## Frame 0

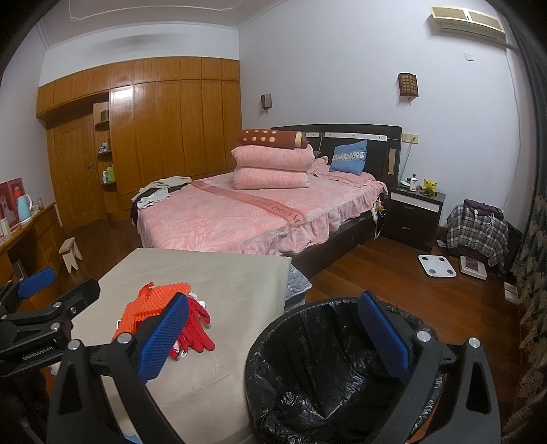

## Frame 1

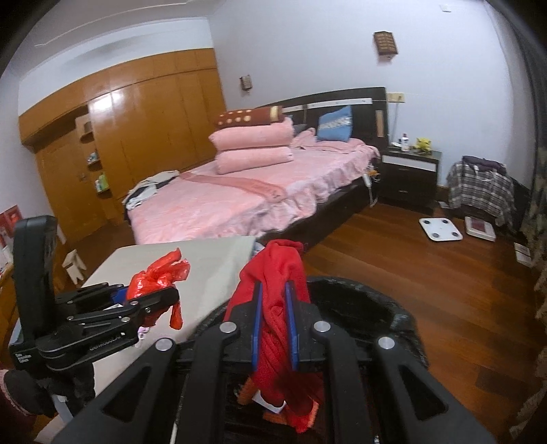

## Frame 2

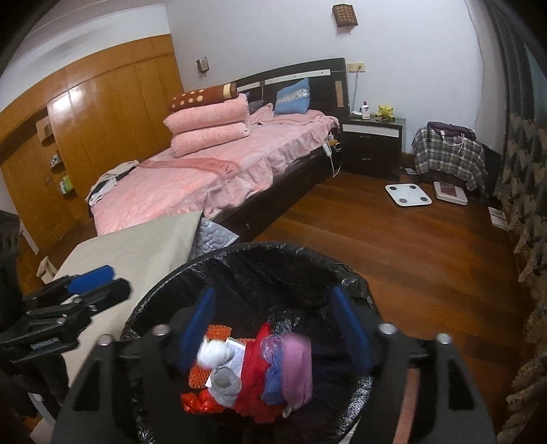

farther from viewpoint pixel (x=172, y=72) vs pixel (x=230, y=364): pixel (x=172, y=72)
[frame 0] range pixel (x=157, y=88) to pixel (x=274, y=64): 1.85m
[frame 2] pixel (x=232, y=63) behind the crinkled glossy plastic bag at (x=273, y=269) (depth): 1.67m
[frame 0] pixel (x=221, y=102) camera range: 3.10m
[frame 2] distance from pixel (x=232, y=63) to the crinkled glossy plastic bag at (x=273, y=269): 2.84m
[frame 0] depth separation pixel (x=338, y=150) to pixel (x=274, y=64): 0.42m
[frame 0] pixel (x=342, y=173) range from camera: 1.90m
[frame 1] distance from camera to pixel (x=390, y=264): 1.03m
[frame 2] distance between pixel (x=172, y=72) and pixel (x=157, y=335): 4.08m
